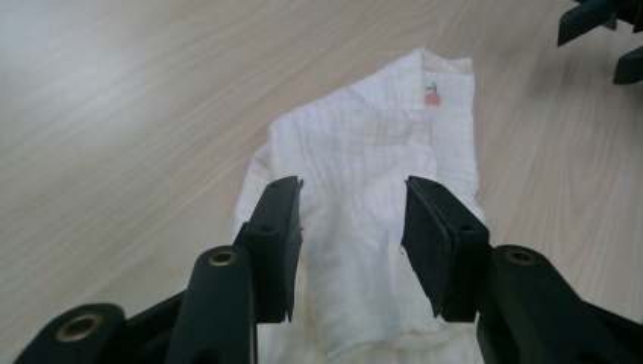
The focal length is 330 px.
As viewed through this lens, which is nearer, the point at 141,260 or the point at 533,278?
the point at 533,278

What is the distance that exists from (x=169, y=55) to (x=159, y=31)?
3.2 centimetres

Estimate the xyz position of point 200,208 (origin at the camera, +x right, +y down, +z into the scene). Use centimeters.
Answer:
(-6.7, 1.4, 18.1)

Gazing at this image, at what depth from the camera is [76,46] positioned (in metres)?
0.238

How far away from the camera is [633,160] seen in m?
0.255

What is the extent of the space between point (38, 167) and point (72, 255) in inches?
2.40

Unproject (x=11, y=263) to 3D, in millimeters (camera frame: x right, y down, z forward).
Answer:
(-145, 38, 153)

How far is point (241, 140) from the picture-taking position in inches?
8.32

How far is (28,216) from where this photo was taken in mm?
166

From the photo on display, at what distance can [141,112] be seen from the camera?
0.212 metres

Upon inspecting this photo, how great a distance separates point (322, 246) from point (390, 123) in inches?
3.59

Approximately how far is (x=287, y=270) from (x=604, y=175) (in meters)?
0.273

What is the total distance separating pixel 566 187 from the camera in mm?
229

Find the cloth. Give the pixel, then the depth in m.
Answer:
[372,197], 0.190 m

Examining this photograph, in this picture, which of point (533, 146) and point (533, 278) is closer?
point (533, 278)

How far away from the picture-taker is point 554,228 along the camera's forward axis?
0.684ft

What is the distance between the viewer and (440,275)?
0.077 metres

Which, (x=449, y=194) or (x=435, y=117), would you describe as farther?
(x=435, y=117)
